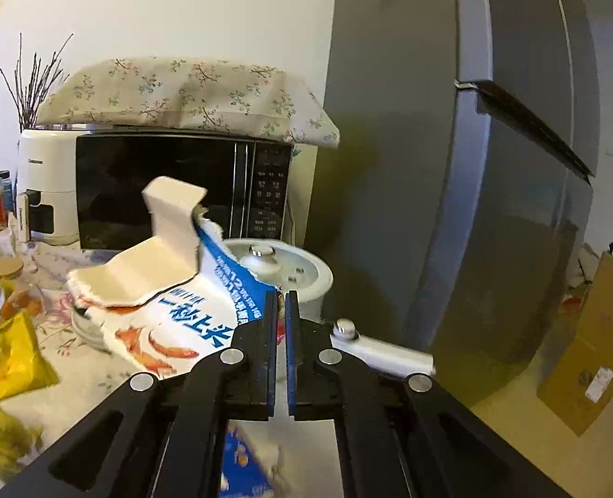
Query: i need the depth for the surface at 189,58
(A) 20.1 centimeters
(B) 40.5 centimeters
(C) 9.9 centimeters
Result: (B)
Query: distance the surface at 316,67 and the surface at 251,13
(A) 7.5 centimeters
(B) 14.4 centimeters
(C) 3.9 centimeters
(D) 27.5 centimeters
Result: (D)
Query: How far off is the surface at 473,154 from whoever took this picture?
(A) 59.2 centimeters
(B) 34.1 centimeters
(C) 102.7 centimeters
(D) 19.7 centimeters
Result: (B)
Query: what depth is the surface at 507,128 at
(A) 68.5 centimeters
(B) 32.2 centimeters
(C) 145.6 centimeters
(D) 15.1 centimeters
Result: (B)
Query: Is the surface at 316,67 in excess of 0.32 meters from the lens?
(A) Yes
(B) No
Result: (A)
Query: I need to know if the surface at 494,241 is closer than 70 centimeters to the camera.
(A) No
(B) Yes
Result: (B)
